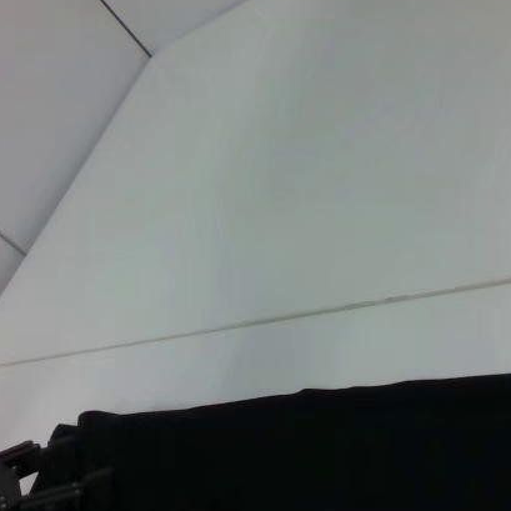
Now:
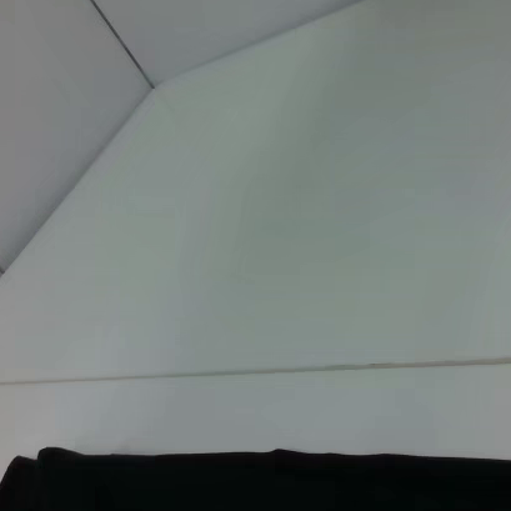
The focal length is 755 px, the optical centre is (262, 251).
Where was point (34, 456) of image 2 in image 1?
[74, 423]
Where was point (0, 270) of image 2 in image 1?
[22, 253]
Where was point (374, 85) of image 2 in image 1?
[368, 28]
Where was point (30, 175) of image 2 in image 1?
[40, 157]
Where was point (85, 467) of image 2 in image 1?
[125, 427]
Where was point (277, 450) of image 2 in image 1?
[305, 390]
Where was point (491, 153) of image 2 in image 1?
[489, 81]
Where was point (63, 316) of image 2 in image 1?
[87, 289]
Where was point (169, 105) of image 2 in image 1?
[168, 73]
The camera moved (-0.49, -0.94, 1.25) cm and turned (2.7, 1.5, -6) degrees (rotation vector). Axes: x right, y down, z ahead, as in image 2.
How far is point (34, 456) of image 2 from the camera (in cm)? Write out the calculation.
In image 1: (74, 423)
Lens distortion: small
Without the rotation = (74, 423) rotated by (-2.7, -1.5, 6) degrees = (31, 440)
Disparity in y = 440 − 456 = -16 px
Pixels from centre = 440 − 251 = 189 px
Depth = (focal length × move down − pixels from centre × move ahead) / disparity = (755 × (-0.94) − 189 × 1.25) / (-16) = (-709.7 − 236.25) / (-16) = -945.95 / (-16) = 59.1 cm
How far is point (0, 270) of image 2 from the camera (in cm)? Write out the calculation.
In image 1: (22, 253)
Lens distortion: small
Without the rotation = (22, 253) rotated by (-2.7, -1.5, 6) degrees = (-1, 262)
Disparity in y = 262 − 270 = -8 px, too small to triangulate
Depth ≈ 96.5 cm
